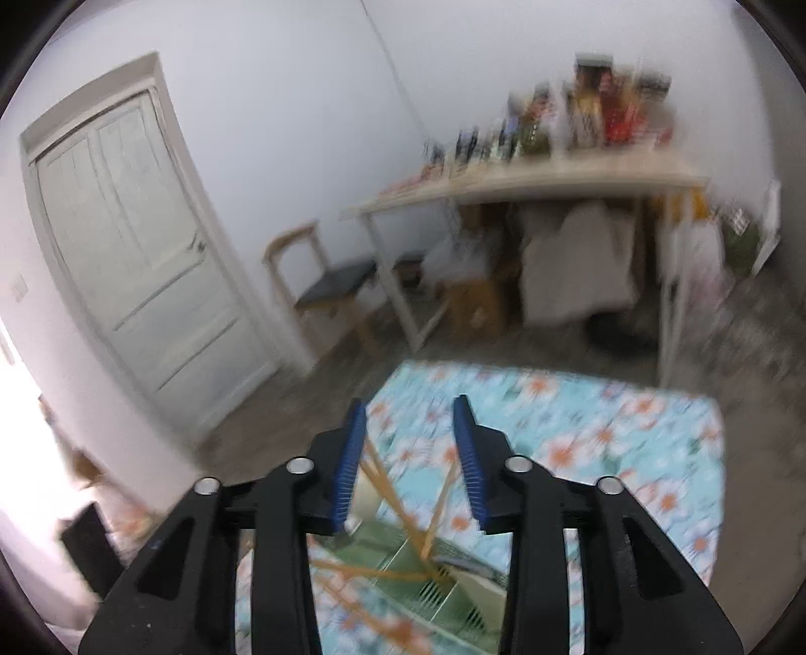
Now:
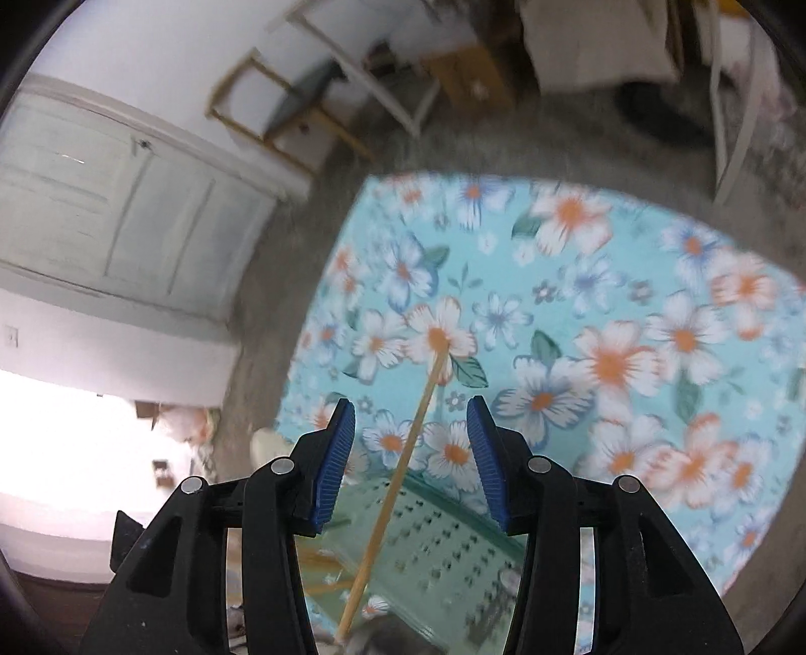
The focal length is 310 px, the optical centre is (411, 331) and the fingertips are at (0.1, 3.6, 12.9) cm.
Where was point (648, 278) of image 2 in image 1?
[580, 410]
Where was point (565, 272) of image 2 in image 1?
[534, 413]
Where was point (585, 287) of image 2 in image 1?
[544, 420]
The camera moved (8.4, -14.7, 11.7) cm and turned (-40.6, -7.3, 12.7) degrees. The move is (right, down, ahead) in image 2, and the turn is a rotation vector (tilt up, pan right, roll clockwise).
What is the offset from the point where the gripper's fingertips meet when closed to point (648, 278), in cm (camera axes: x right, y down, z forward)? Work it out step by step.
Same point in image 1: (580, 410)
Lens distortion: too large to triangulate
Depth by eye ≈ 16.3 cm
Right of the camera ≈ 16.1 cm
Down from the camera ≈ -3.6 cm
From the fingertips = (right, down, depth) - fingertips = (16.1, -3.6, 16.3) - (0.1, 3.6, 12.9) = (16.0, -7.2, 3.4) cm
Would the fingertips close on that exact spot? no
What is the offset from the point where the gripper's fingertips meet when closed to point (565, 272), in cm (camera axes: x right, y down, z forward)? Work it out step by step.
Same point in image 1: (534, 413)
Lens distortion: too large to triangulate
Depth by eye ≈ 19.7 cm
Right of the camera ≈ 10.9 cm
Down from the camera ≈ -4.2 cm
From the fingertips = (right, down, depth) - fingertips = (10.9, -4.2, 19.7) - (0.1, 3.6, 12.9) = (10.8, -7.8, 6.8) cm
Would the fingertips close on that exact spot? no
